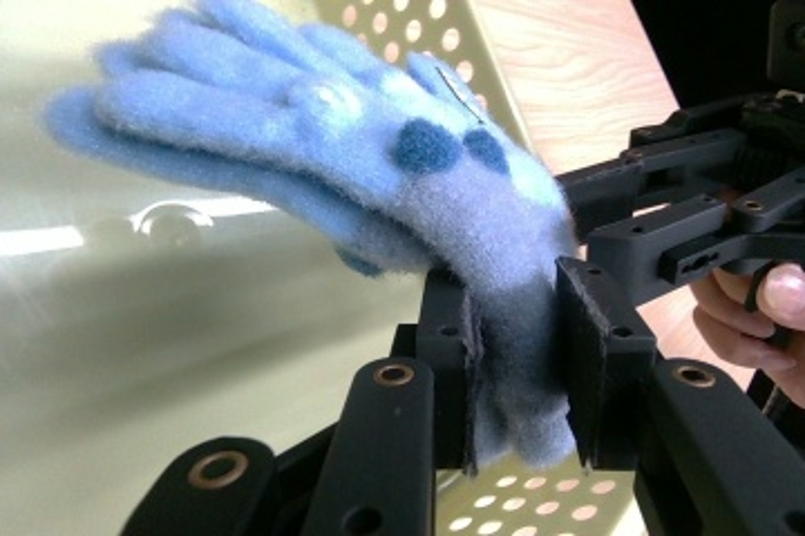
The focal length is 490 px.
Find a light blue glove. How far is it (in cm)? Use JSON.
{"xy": [247, 106], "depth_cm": 8.0}
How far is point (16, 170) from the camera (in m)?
0.147
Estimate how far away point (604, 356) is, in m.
0.072
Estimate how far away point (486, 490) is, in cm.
20.0
